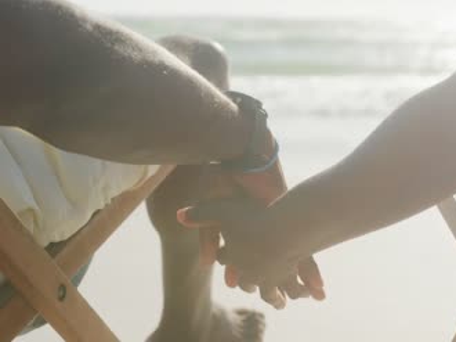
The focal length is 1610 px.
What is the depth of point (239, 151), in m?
1.454
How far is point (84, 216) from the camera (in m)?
1.453
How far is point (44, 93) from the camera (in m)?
1.217
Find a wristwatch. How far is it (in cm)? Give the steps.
Pixel: (256, 140)
Opposite edges: (249, 96), (256, 172)
Apparent size = sqrt((256 - 249)^2 + (172 - 96)^2) = 76 px
Physical size: about 7.0 cm
Distance = focal length * physical size / apparent size = 1610 * 7.0 / 76 = 148.3 cm
